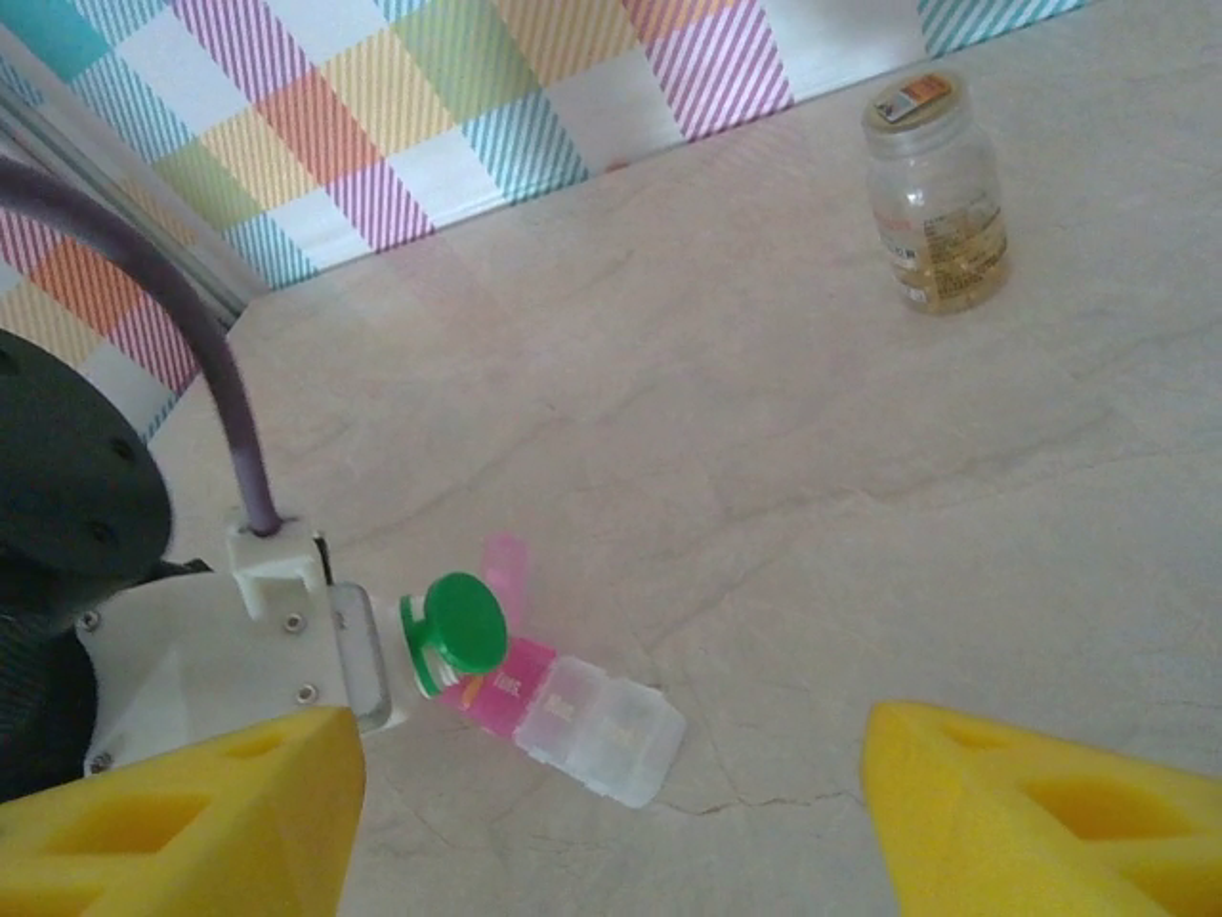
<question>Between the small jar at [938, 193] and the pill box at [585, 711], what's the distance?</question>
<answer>Around 25.1 centimetres, point to point.</answer>
